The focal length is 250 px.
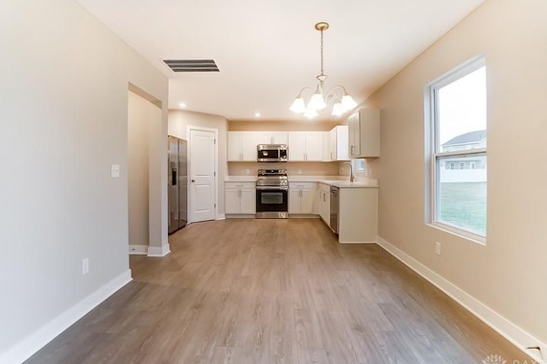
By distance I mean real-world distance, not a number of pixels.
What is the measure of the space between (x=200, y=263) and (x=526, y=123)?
3.27 metres

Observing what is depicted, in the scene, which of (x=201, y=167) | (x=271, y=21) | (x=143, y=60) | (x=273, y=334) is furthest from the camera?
(x=201, y=167)

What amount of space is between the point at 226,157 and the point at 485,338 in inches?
217

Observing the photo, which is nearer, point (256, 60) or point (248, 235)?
point (256, 60)

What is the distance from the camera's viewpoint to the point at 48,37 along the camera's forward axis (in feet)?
5.59

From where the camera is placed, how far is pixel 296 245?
3.88 m

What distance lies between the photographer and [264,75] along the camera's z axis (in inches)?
131

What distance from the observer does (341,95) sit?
404cm

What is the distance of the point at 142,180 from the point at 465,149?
3829 millimetres

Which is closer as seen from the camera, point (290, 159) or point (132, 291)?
point (132, 291)

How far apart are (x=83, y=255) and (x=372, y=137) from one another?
12.4 ft

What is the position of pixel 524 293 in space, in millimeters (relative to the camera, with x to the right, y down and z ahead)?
(1603, 708, 1580)

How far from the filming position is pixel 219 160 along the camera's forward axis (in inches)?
236

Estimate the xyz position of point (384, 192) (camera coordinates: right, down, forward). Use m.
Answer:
(1.65, 0.15, 3.70)

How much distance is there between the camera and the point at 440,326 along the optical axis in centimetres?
182

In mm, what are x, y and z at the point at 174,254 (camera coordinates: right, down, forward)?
(-1366, 986, 3514)

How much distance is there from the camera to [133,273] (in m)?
2.85

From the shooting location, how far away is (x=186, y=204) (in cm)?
529

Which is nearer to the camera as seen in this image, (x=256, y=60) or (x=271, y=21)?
(x=271, y=21)

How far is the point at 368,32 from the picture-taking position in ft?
7.35

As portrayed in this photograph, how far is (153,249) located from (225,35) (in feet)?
9.14

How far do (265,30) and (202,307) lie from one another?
247 centimetres

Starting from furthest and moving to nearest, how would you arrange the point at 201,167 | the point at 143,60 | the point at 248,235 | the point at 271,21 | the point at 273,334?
the point at 201,167 → the point at 248,235 → the point at 143,60 → the point at 271,21 → the point at 273,334
